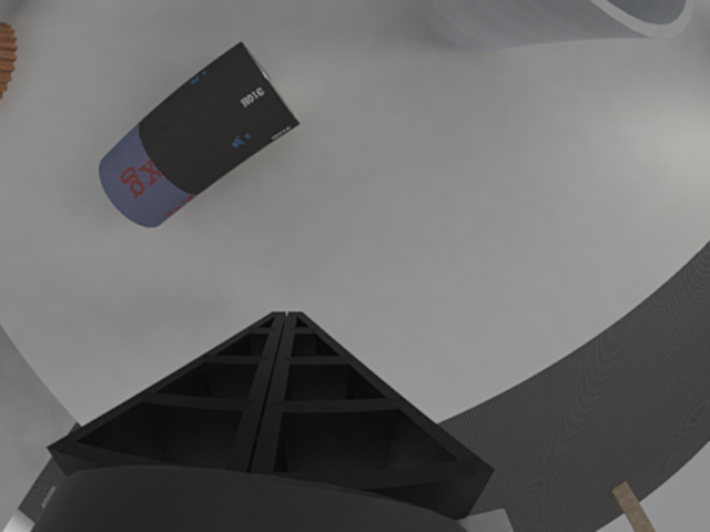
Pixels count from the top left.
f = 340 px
**Question:** closer to camera: the battery at (195, 137) or point (421, 210)?
A. the battery at (195, 137)
B. point (421, 210)
**Answer:** A. the battery at (195, 137)

**Question:** Between point (470, 268) and point (517, 489), what's closest to the camera?
A. point (517, 489)
B. point (470, 268)
**Answer:** B. point (470, 268)

**Question:** Which has the larger depth value, point (322, 246) or point (580, 430)?
A. point (322, 246)
B. point (580, 430)
**Answer:** B. point (580, 430)

**Question:** depth of point (43, 187)
A. 0.050 m
B. 0.107 m
**Answer:** B. 0.107 m

**Question:** what is distance of point (399, 91) to the camera
A. 0.025 m
B. 0.052 m
C. 0.112 m
**Answer:** C. 0.112 m

